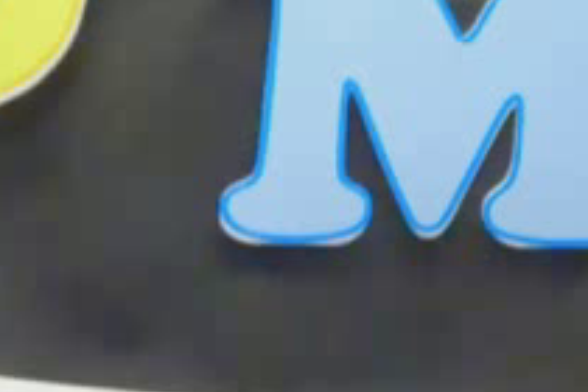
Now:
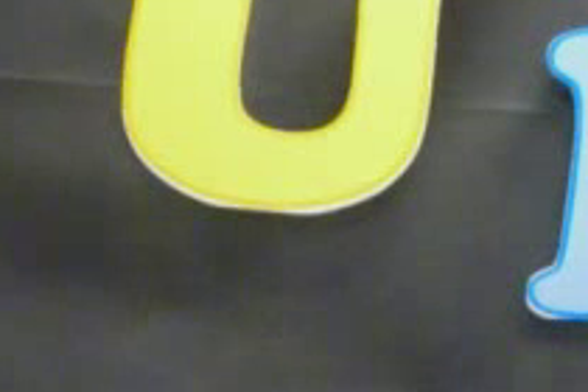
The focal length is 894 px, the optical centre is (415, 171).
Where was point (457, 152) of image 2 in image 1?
[138, 42]
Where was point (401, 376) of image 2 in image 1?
[69, 320]
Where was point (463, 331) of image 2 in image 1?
[149, 260]
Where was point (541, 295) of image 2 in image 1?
[239, 213]
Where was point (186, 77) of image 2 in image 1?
out of view
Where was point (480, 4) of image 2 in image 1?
out of view
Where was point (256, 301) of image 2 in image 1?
out of view
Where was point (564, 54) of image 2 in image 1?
out of view
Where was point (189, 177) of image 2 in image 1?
out of view
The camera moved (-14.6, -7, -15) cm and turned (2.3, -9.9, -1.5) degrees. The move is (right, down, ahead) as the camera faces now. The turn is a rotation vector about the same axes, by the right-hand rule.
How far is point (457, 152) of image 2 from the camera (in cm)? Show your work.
Same point in image 1: (138, 42)
Lens distortion: too large to triangulate
Estimated depth ≈ 85.2 cm
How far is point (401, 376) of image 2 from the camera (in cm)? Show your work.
Same point in image 1: (69, 320)
Lens distortion: too large to triangulate
Estimated depth ≈ 84.0 cm
